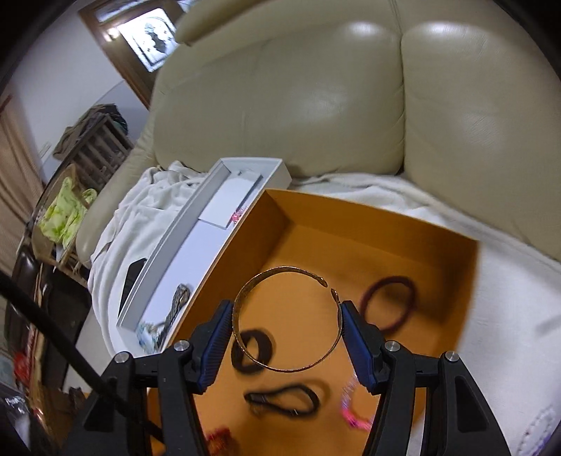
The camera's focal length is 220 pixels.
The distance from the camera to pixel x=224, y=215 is 31 centimetres.
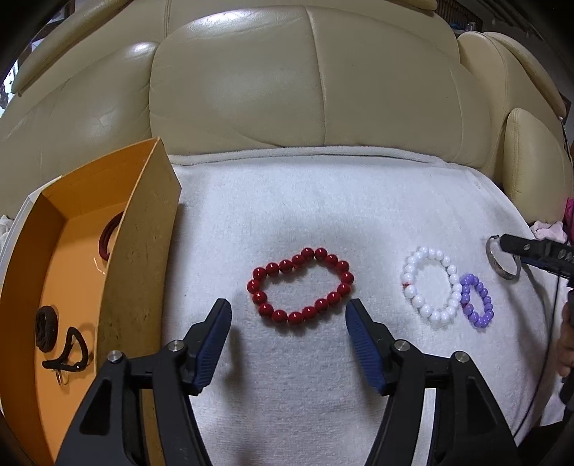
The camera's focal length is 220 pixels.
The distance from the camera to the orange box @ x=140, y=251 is 11 centimetres.
